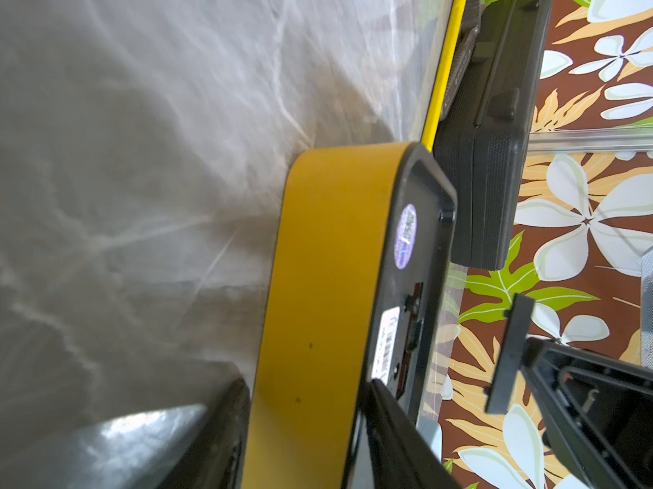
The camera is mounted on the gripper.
The spot at pixel (509, 111) is further than the spot at pixel (103, 309) by how much?
[A] 10.7 centimetres
[B] 16.3 centimetres
[C] 4.6 centimetres
[D] 7.0 centimetres
B
The spot at pixel (625, 73) is further than the spot at pixel (274, 250) by how much?
[A] 15.7 centimetres
[B] 23.8 centimetres
[C] 54.3 centimetres
[D] 35.9 centimetres
D
The spot at pixel (306, 124) is further than the spot at pixel (399, 427) by how much?
[A] 4.8 centimetres
[B] 7.5 centimetres
[C] 11.8 centimetres
[D] 3.0 centimetres
D
Let me know the depth of the spot at pixel (288, 47).
[A] 9.0 centimetres
[B] 6.0 centimetres
[C] 4.0 centimetres
A
If you stretched a string from the spot at pixel (399, 427) straight to the spot at pixel (306, 124), how long would it be?
[A] 9.6 centimetres
[B] 6.8 centimetres
[C] 13.6 centimetres
A
Can you estimate how far the spot at pixel (509, 111) is from the spot at pixel (103, 309)?
[A] 39.0 centimetres
[B] 27.2 centimetres
B
